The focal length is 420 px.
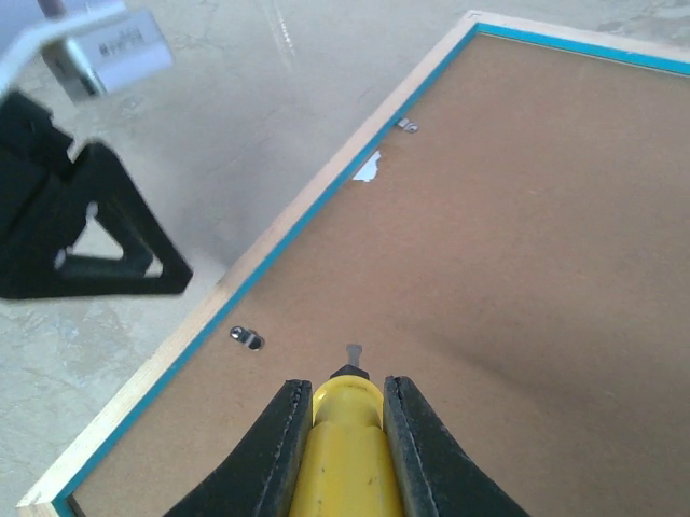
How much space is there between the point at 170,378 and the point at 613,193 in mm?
267

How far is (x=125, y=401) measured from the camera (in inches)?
8.86

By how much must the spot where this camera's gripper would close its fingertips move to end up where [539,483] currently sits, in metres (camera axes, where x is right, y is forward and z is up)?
(0.080, 0.078, -0.061)

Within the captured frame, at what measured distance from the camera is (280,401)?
0.078 metres

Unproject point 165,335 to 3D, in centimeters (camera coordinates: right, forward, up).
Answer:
(-11.1, 26.0, -4.9)

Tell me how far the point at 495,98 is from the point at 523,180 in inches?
3.12

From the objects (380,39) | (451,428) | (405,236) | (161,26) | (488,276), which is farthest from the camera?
(161,26)

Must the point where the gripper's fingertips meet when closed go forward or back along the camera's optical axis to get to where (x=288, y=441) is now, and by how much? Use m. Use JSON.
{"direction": "back", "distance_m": 0.030}

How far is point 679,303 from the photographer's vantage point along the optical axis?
196 mm

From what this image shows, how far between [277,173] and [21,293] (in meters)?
0.191

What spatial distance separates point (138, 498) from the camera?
0.204 metres

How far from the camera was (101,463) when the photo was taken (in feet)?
0.714

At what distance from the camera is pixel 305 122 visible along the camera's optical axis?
1.101 feet

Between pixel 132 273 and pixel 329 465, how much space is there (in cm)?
15.7

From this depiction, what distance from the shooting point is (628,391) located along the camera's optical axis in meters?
0.183

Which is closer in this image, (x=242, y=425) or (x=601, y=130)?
(x=242, y=425)

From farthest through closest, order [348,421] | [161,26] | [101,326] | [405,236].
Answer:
[161,26]
[101,326]
[405,236]
[348,421]

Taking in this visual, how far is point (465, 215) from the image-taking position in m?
0.247

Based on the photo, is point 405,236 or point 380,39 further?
point 380,39

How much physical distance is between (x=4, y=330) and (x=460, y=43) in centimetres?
39.5

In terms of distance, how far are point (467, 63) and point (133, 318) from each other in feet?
0.986

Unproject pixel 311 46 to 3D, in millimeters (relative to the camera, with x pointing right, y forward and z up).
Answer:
(-32, 391, 195)

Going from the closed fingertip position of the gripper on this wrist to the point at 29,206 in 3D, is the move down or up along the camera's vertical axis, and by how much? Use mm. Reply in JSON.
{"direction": "up", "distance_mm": 51}

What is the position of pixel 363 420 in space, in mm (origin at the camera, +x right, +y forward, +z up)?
(4, 87, -34)

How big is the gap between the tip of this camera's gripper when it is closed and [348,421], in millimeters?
10

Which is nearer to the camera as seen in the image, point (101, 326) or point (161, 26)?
point (101, 326)

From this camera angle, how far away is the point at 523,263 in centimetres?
22.3
